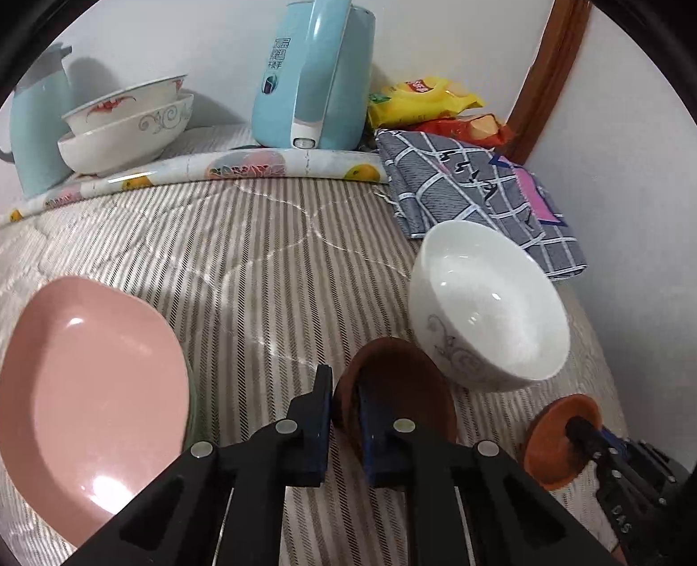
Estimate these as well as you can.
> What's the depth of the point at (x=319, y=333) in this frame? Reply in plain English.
I'd estimate 17.2 cm.
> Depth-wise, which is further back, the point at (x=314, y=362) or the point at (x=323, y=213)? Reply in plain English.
The point at (x=323, y=213) lies farther out.
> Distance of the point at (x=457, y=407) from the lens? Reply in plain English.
It's 15.8 cm away.
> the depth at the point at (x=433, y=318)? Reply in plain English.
Approximately 13.2 cm.
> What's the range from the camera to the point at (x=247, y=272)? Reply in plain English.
Looks like 18.9 cm.
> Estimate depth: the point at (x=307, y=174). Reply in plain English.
Close to 26.7 cm.
